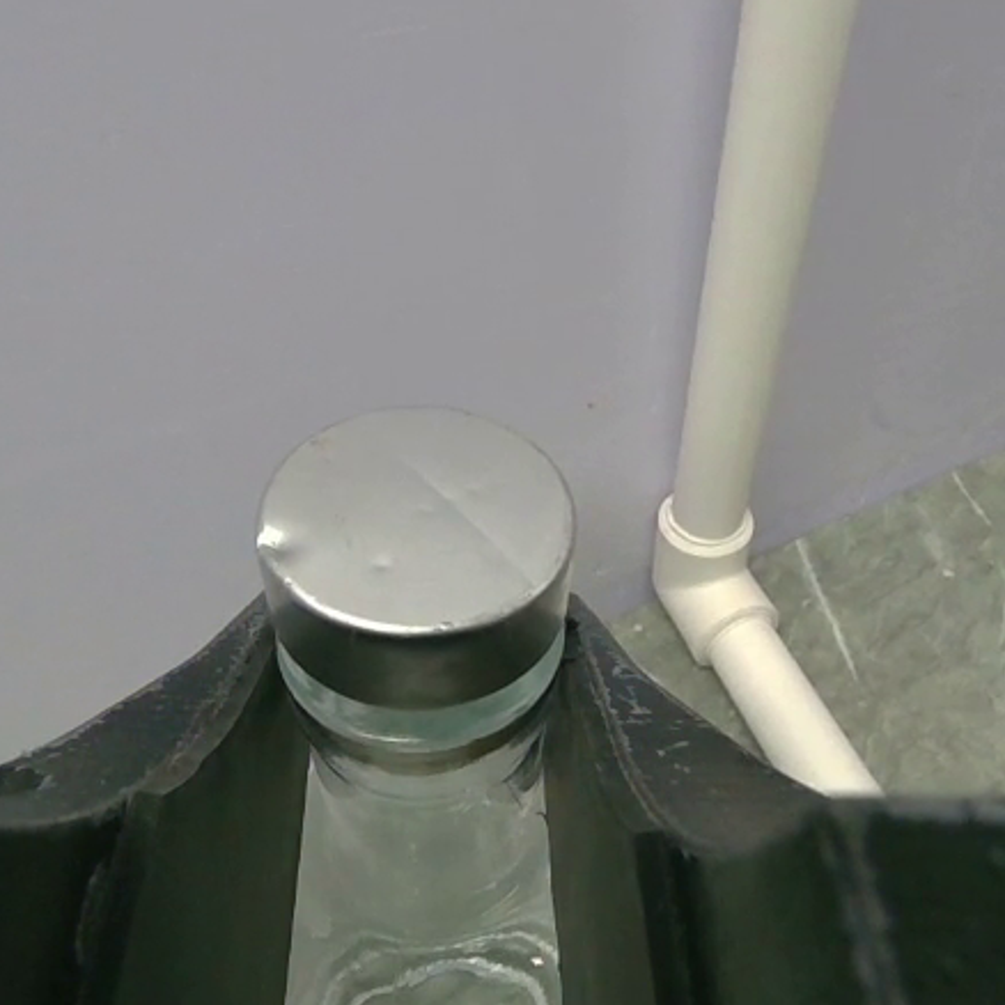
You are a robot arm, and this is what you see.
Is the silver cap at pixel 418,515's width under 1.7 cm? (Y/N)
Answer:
N
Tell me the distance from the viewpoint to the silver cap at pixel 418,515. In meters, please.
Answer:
0.101
